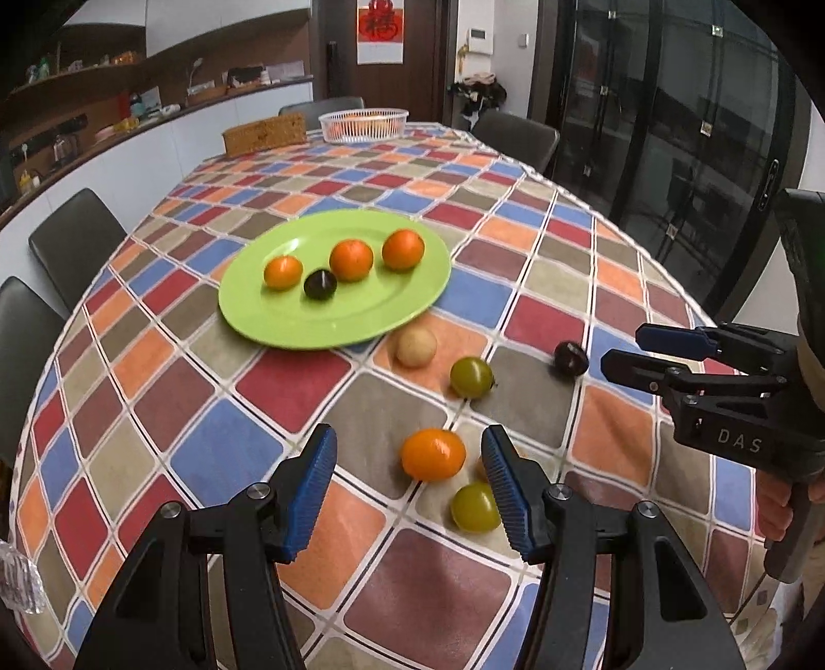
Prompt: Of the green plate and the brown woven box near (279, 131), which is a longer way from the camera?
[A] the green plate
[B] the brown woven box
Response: [B]

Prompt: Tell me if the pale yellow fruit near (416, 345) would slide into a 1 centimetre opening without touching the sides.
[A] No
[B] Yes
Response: [A]

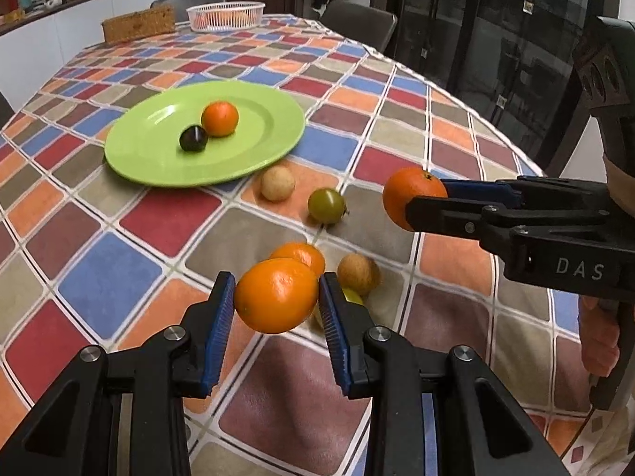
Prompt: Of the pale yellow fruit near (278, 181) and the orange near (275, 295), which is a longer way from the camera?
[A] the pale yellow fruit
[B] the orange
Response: [A]

